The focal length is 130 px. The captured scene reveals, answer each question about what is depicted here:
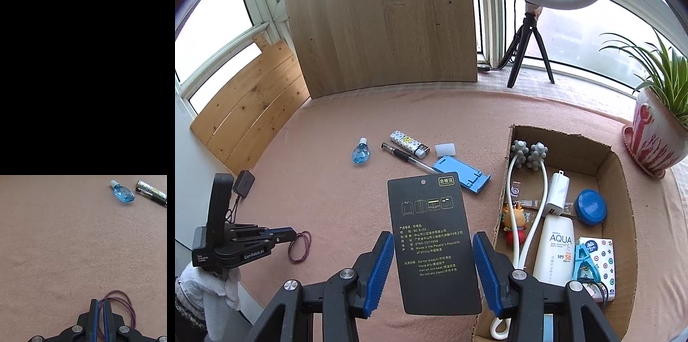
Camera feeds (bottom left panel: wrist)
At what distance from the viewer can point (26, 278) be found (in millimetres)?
139

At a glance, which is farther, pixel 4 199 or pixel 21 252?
pixel 4 199

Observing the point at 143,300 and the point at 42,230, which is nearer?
the point at 143,300

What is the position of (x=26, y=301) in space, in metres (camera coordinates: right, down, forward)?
(-0.065, 0.046, 0.129)

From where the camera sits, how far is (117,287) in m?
0.141

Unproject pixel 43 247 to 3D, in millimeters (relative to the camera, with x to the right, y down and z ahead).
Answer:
(-51, -14, 156)

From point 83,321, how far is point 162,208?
0.242 m

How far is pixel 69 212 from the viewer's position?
0.181 m

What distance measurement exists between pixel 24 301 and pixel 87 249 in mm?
96

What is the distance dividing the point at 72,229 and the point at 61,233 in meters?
0.015

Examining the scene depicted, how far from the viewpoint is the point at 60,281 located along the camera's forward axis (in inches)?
5.52

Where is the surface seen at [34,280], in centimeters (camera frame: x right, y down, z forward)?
(-5.6, 2.4, 13.9)

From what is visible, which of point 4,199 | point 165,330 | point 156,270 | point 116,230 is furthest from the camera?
point 4,199

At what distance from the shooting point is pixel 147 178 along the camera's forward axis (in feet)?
0.811

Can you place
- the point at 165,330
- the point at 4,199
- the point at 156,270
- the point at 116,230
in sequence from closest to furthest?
1. the point at 165,330
2. the point at 156,270
3. the point at 116,230
4. the point at 4,199

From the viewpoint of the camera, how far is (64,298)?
5.25 inches

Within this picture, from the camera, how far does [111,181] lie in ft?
0.678

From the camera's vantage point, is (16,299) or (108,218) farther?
(108,218)

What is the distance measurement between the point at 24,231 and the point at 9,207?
71mm

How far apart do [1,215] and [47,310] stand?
170 mm

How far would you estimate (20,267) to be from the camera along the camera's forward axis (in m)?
0.144

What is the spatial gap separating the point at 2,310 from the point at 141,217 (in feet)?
0.776

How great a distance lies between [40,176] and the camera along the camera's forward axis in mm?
221
